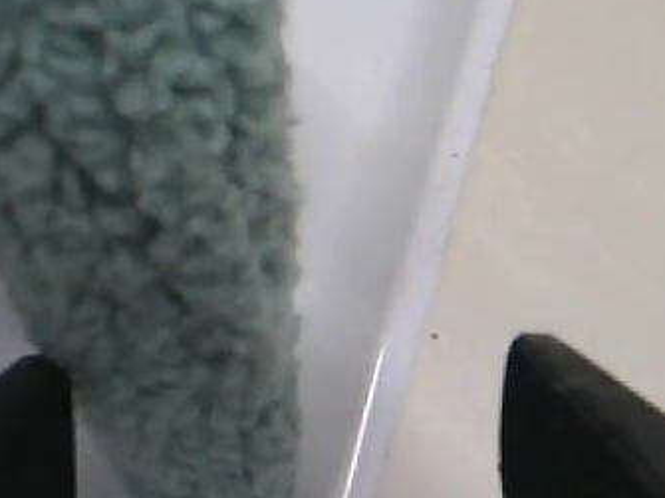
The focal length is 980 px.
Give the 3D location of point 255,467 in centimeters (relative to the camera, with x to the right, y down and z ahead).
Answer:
(-1.0, 2.9, 13.2)

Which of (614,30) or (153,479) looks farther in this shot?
(614,30)

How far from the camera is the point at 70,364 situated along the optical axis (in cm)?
11.0

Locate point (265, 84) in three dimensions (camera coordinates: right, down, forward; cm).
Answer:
(-0.6, -1.4, 8.5)

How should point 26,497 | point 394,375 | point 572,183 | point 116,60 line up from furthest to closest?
point 572,183
point 394,375
point 26,497
point 116,60

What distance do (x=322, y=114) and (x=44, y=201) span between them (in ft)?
0.35

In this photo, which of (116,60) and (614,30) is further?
(614,30)

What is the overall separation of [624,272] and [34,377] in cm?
12.4

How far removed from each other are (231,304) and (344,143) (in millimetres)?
93

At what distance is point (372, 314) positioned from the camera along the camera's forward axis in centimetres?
17.8

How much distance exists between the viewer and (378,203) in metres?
0.19

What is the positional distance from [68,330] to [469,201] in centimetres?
10.4

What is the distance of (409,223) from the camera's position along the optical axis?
0.18 m

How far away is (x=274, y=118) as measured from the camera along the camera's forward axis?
8.9cm

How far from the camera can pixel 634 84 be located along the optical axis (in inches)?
8.00

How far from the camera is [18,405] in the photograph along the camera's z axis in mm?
98

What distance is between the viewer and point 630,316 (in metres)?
0.19

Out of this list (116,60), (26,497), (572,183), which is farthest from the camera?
(572,183)

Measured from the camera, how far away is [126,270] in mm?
95

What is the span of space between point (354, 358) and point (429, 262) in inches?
0.87

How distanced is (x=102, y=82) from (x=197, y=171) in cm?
1.2

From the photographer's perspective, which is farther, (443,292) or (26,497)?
(443,292)

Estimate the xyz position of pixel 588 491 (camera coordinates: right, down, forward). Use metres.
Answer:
(0.024, 0.023, 0.097)
